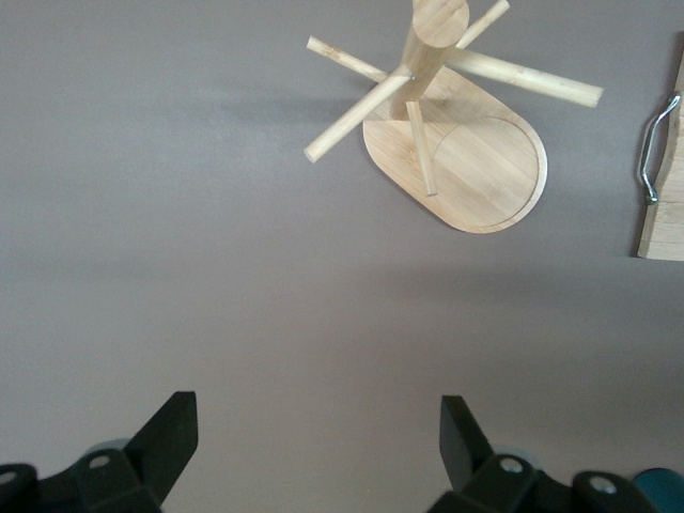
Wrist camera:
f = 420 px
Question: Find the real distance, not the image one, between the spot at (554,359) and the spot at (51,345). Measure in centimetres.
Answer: 65.4 centimeters

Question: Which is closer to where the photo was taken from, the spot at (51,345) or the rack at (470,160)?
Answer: the rack at (470,160)

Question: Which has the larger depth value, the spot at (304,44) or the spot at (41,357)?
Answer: the spot at (41,357)

